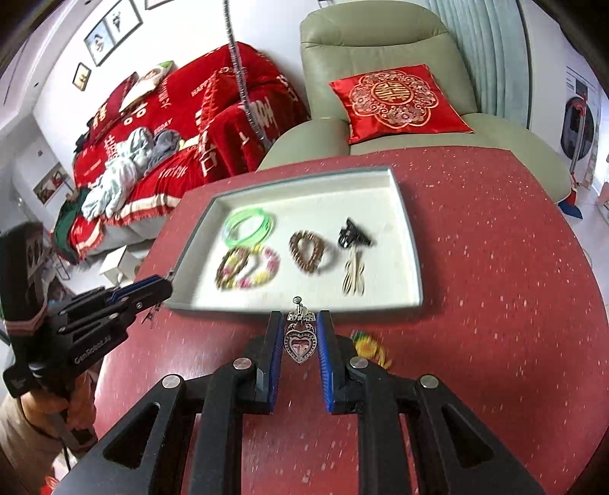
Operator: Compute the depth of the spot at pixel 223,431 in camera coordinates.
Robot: The camera is separated from the spot at pixel 223,431 by 4.6 cm.
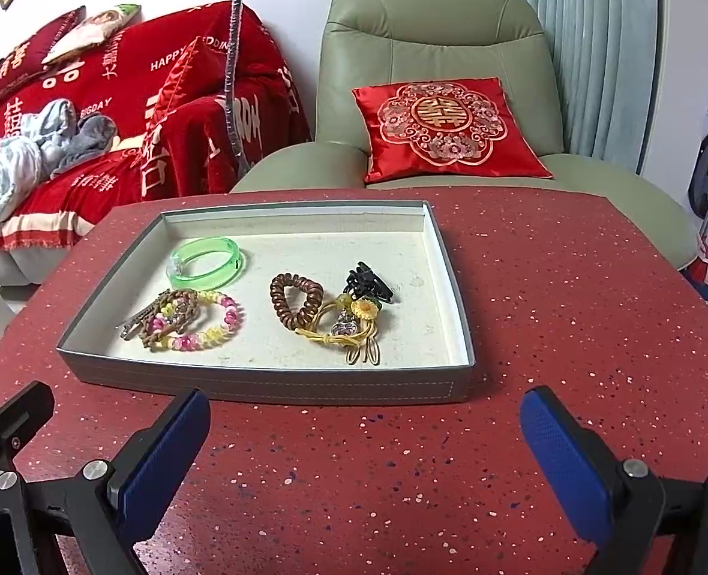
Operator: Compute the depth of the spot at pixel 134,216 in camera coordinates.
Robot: The camera is separated from the spot at pixel 134,216 by 45.9 cm.
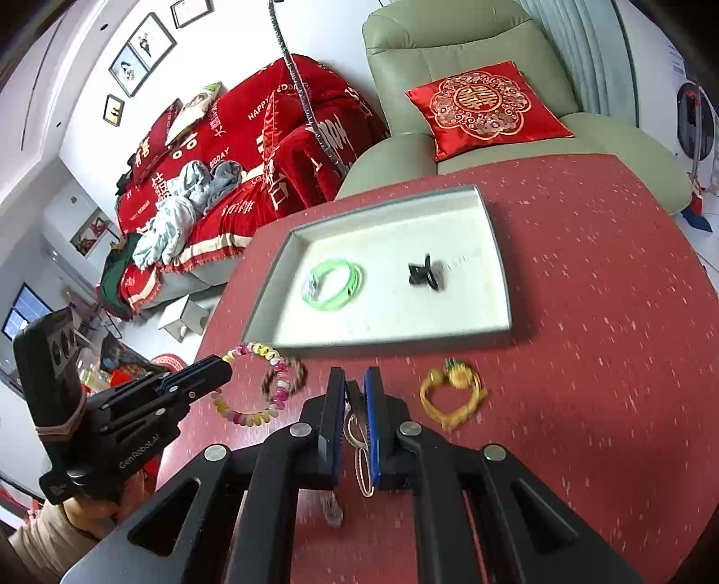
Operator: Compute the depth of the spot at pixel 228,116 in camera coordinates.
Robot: The camera is separated from the spot at pixel 228,116 by 118.3 cm.
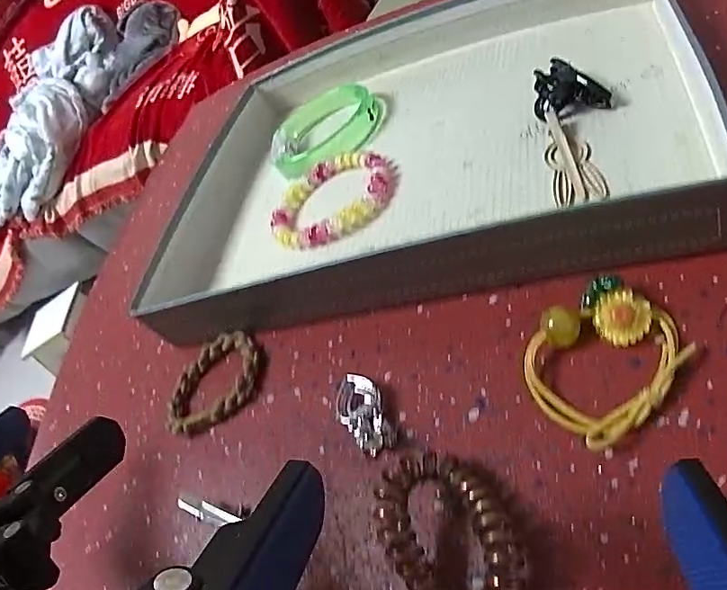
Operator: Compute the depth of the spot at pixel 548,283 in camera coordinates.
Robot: The camera is separated from the spot at pixel 548,283 by 19.8 cm.
